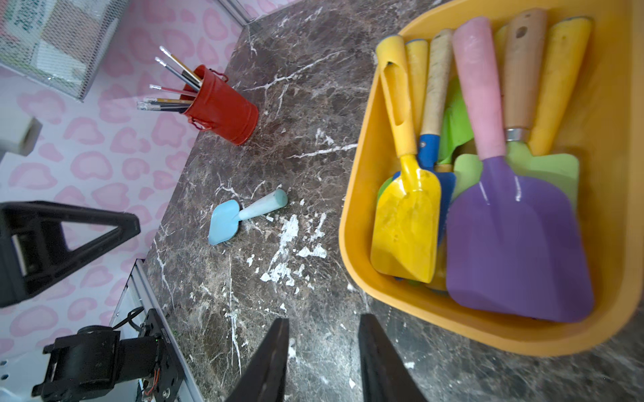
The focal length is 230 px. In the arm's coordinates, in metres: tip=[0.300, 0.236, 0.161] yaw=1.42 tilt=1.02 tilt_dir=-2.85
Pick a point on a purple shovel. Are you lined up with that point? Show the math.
Purple shovel: at (517, 270)
Where the gripper would land if it went straight down: (414, 319)
Gap right in the image ≈ 0.079 m
Gap up in the image ≈ 0.030 m
Image right, in the arm's axes = (cos(yaw), sin(yaw)) = (cos(1.42), sin(1.42)) = (0.150, 0.989)
Image up, in the arm's axes = (-sin(yaw), cos(yaw)) = (-0.989, 0.150)
Move = gap right × image right + gap up × image up = 0.079 × (0.150, 0.989) + 0.030 × (-0.989, 0.150) = (-0.018, 0.083) m
Goal = tip + move = (0.300, 0.236) + (-0.018, 0.083) = (0.282, 0.319) m
Distance to move = √((-0.018)² + 0.083²) = 0.085 m
Lined up (within 0.02 m)? 0.085 ≥ 0.02, so no
